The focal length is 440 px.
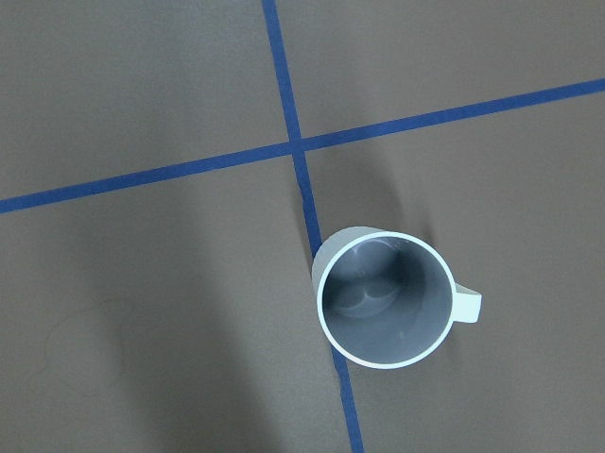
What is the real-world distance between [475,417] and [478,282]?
0.379 feet

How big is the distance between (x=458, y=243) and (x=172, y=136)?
0.246 meters

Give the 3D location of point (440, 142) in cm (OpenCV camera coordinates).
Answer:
(11.1, -6.7, 35.3)

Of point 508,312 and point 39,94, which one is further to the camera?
point 508,312

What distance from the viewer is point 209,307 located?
35.3 cm

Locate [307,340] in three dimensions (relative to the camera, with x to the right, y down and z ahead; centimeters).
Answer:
(0.3, 9.5, 35.9)

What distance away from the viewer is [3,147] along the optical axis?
13.28 inches

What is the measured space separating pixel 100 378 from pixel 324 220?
22.2cm

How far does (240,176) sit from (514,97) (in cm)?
23.0

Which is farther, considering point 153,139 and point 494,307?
point 494,307

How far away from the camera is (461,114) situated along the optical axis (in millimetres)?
352

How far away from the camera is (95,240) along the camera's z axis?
1.133 ft

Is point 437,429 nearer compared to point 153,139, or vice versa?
point 153,139

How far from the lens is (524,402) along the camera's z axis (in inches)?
14.58

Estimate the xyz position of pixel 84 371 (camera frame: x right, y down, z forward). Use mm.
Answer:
(-177, 118, 352)

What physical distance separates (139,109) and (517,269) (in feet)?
1.088

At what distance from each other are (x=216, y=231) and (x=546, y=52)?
0.996 feet

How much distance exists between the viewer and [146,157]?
13.49 inches

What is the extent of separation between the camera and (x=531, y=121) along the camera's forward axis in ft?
1.165

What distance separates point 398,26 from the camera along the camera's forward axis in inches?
13.60

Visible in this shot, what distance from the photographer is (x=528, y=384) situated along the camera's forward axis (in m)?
0.369
